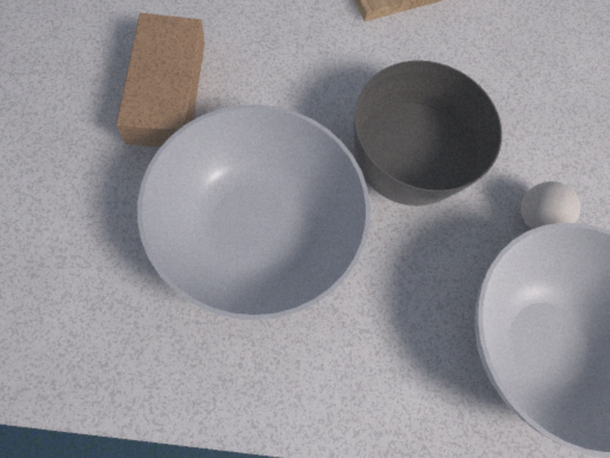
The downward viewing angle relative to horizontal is 69 degrees.
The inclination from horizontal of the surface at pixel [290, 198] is 3 degrees.
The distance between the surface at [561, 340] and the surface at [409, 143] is 18 centimeters.
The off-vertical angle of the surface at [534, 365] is 90 degrees.
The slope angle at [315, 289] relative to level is 59 degrees.
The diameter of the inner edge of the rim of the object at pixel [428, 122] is 10 centimeters.
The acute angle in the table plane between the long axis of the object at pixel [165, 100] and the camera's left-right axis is 87 degrees.
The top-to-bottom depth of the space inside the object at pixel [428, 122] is 4 centimeters.
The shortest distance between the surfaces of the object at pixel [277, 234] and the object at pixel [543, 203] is 12 centimeters.
